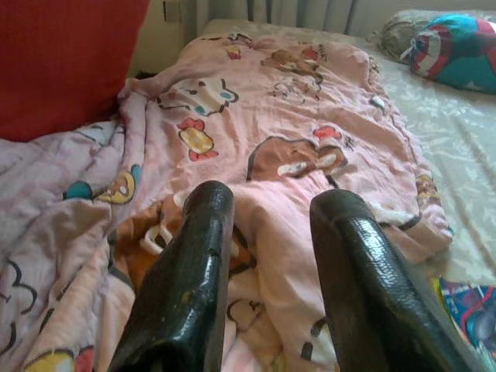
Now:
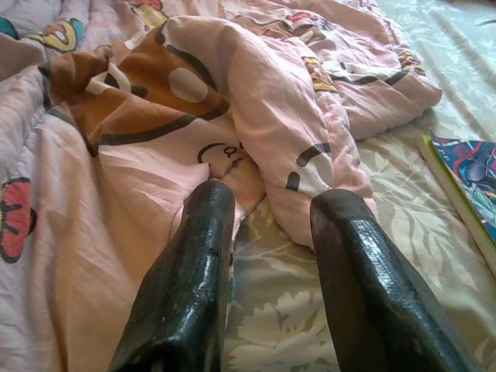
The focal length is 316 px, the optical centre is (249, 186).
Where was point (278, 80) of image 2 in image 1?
[299, 255]
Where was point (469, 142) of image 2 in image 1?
[480, 287]
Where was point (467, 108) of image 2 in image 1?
[481, 240]
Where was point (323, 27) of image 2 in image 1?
[346, 145]
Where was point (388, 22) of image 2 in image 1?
[408, 138]
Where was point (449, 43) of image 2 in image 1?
[468, 154]
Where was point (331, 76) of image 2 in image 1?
hidden
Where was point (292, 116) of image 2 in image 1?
[309, 286]
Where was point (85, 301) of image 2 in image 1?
out of view
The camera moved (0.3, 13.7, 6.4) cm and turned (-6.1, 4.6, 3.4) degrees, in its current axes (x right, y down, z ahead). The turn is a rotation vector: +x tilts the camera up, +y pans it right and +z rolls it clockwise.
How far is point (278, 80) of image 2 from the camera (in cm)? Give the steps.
In image 1: (299, 255)
Lens distortion: small
With the camera's turn undone = (299, 255) rotated by (6.1, -4.6, -3.4) degrees = (276, 218)
Disparity in y = 218 - 80 = 138 px
Pixels from centre = 218 - 186 = 32 px
Depth = (focal length × move down - pixels from centre × move ahead) / disparity = (316 × 13.7 - 32 × 6.4) / 138 = (4329.2 - 204.8) / 138 = 4124.4 / 138 = 29.9 cm
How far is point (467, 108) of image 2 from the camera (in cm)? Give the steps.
In image 1: (481, 240)
Lens distortion: small
With the camera's turn undone = (481, 240) rotated by (6.1, -4.6, -3.4) degrees = (444, 192)
Disparity in y = 192 - 108 = 84 px
Pixels from centre = 192 - 186 = 6 px
Depth = (focal length × move down - pixels from centre × move ahead) / disparity = (316 × 13.7 - 6 × 6.4) / 84 = (4329.2 - 38.4) / 84 = 4290.8 / 84 = 51.1 cm
